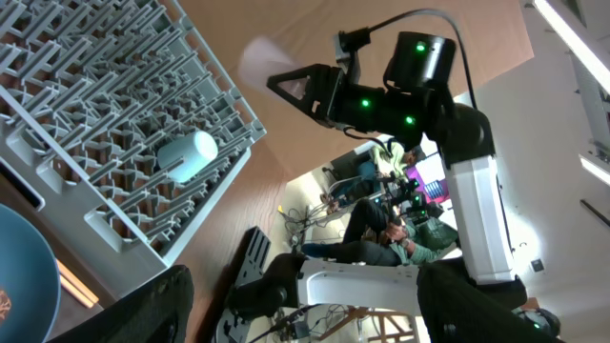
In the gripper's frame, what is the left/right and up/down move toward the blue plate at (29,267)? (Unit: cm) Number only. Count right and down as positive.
[-29.0, 15.8]
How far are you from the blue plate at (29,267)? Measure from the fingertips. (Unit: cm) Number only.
37.2
